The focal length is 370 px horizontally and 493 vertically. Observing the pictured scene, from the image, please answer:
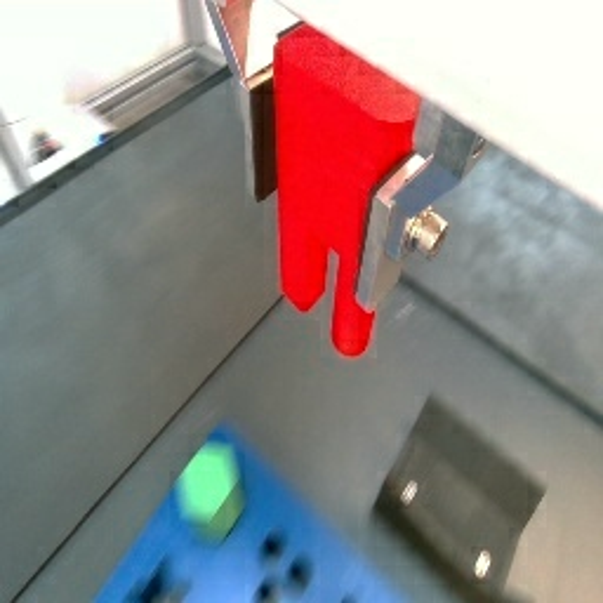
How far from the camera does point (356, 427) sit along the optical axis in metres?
0.408

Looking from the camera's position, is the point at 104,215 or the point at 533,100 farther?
the point at 104,215

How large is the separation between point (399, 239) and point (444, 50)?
56 mm

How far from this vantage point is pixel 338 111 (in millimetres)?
119

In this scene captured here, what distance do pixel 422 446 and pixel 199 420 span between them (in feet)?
0.801

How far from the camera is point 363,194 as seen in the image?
13.1 cm

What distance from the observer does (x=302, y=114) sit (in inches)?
5.04

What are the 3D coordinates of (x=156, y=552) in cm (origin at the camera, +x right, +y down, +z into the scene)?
(-11.4, 15.4, 30.1)

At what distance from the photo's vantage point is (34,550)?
332 millimetres

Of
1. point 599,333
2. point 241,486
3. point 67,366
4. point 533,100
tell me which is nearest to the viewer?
point 533,100

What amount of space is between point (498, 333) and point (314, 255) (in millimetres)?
370

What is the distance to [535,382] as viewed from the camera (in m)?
0.435

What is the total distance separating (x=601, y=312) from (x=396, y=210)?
42.5cm

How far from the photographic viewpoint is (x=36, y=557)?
1.091 feet

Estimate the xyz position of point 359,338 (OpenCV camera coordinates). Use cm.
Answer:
(3.1, 1.2, 17.6)

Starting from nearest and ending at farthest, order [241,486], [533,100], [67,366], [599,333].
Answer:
[533,100] → [241,486] → [67,366] → [599,333]

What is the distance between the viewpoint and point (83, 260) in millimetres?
359

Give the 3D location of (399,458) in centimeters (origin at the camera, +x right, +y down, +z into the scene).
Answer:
(10.9, 12.1, 38.5)

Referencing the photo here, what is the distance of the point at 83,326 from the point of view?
0.358 m

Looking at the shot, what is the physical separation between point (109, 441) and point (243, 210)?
24.4cm

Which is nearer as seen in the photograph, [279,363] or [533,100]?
[533,100]

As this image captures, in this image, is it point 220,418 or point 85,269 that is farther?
point 220,418

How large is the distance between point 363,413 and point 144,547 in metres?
0.239
